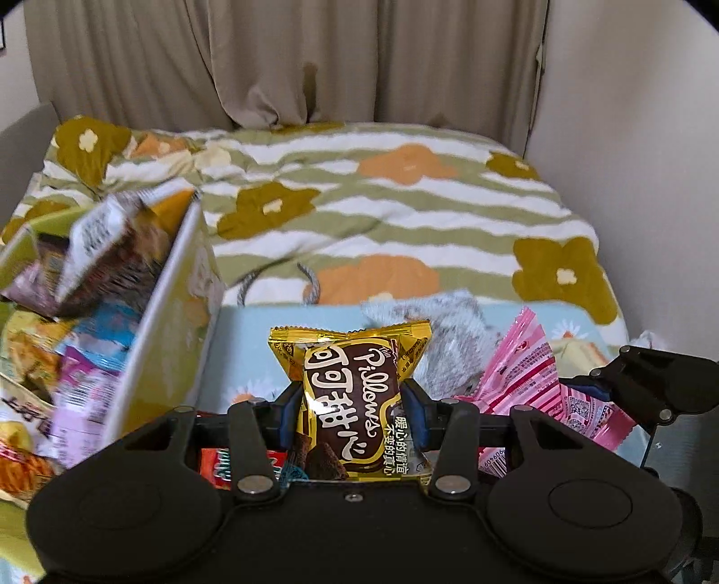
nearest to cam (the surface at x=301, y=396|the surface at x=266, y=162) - the surface at x=301, y=396
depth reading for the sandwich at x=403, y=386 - sandwich not found
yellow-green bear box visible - yes
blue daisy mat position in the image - x=252, y=337
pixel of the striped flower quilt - x=382, y=216
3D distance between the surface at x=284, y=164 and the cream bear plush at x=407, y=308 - not in view
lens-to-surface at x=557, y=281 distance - 608 mm
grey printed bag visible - yes
